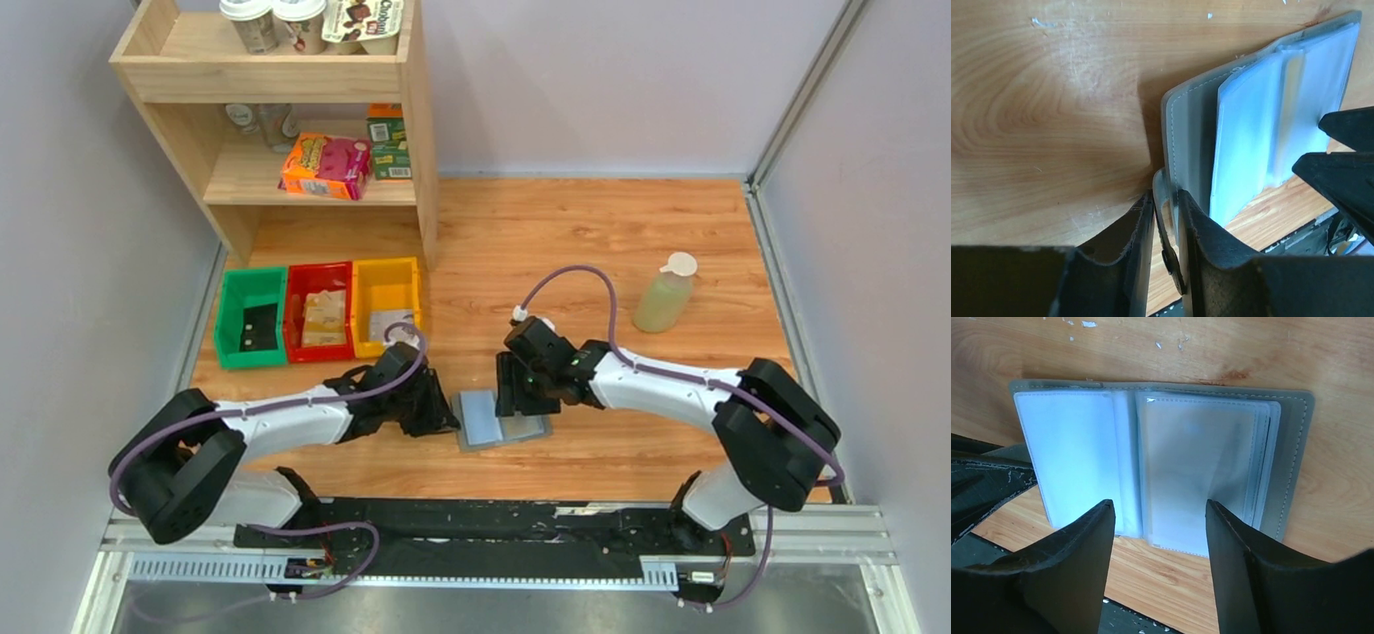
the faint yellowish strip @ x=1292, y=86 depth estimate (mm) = 157
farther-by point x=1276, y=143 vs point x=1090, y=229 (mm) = 33
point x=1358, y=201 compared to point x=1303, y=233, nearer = point x=1358, y=201
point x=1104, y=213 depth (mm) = 140
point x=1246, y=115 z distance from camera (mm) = 143
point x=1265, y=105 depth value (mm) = 151
